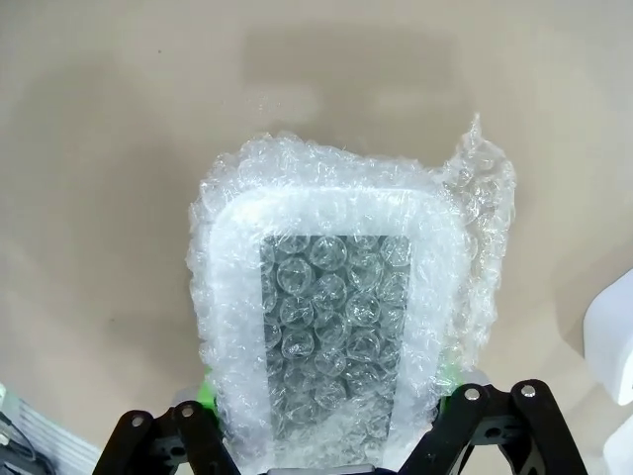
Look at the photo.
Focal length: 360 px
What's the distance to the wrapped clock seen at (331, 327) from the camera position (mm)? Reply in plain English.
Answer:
In this image, the depth of the wrapped clock seen at (331, 327) is roughly 93mm.
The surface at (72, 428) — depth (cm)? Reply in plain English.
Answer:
Seen from the camera, the surface at (72, 428) lies at a depth of 20.9cm.
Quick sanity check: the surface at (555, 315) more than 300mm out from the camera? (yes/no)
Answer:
No
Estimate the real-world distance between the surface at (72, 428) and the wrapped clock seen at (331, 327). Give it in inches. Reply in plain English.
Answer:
The 3D distance between the surface at (72, 428) and the wrapped clock seen at (331, 327) comes to 10.3in.
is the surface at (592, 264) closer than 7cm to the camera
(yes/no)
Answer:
No
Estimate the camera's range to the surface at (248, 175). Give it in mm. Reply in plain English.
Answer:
The z-distance from the camera to the surface at (248, 175) is 85mm.
